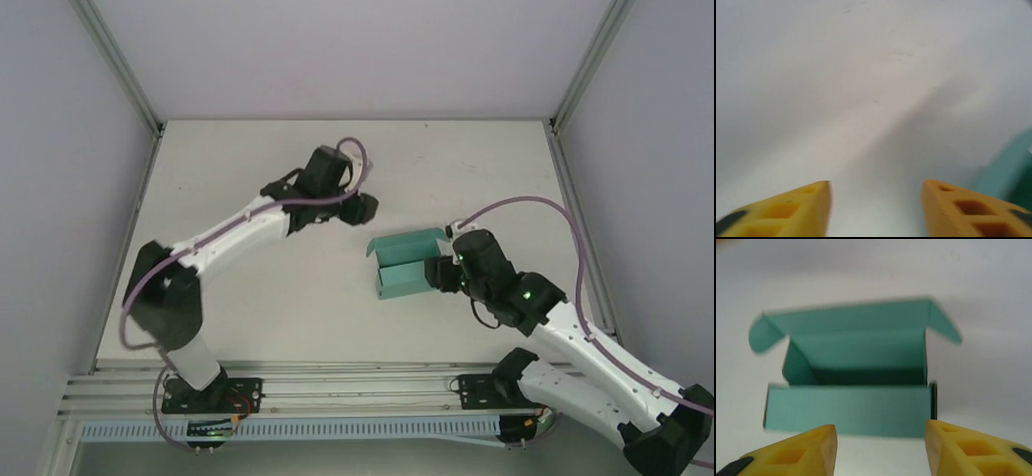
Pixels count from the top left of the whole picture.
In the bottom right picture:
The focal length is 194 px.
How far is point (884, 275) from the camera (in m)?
0.320
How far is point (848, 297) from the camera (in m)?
0.321
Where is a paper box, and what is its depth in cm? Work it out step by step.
Location: (849, 406)
Edges: (852, 304), (862, 435)
Span in pixels = √((862 - 852)² + (435 - 304)²) = 131 px
Actual span ≈ 10.1 cm
Depth = focal length · actual span / span in pixels = 194 · 10.1 / 131 = 15.0 cm
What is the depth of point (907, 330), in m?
0.171
